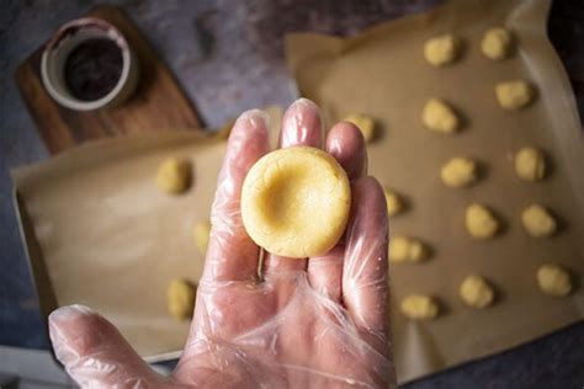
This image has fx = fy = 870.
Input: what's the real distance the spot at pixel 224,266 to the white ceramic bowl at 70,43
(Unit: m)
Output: Around 0.271 metres
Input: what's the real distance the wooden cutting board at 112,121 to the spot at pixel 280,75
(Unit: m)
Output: Around 0.147 metres
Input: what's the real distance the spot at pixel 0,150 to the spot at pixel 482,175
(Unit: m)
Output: Around 0.419 metres
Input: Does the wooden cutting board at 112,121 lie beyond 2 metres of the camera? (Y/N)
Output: N
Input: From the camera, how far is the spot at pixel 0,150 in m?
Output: Around 0.771 metres
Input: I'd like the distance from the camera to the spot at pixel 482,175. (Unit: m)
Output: Around 0.712 metres
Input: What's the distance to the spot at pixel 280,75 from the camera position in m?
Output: Around 0.740 metres
